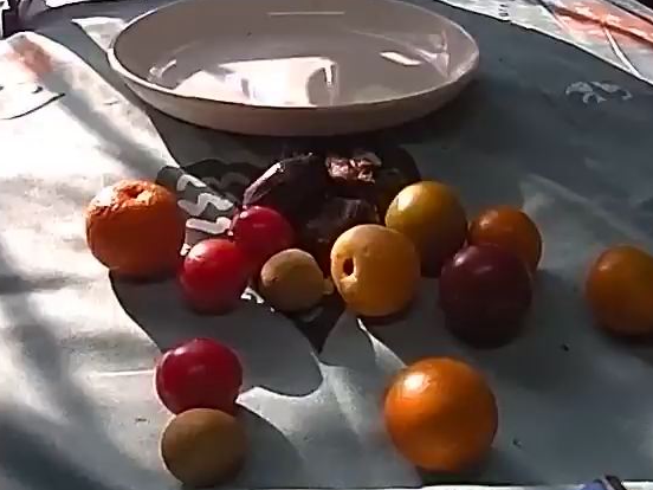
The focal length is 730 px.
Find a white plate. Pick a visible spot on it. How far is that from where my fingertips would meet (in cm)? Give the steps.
Where the fingertips would meet: at (269, 464), depth ≈ 13.1 cm
White plate: at (293, 59), depth ≈ 52.9 cm
Ahead = object depth - fingertip depth = 52.9 - 13.1 = 39.8 cm
Right of the fingertips ≈ 1.7 cm
Down from the fingertips ≈ -19.5 cm
Total distance = sqrt(ahead^2 + right^2 + down^2) = sqrt(39.8^2 + 1.7^2 + (-19.5)^2) = 44.4 cm
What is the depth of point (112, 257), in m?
0.319
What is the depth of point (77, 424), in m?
0.259
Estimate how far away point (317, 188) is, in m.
0.345
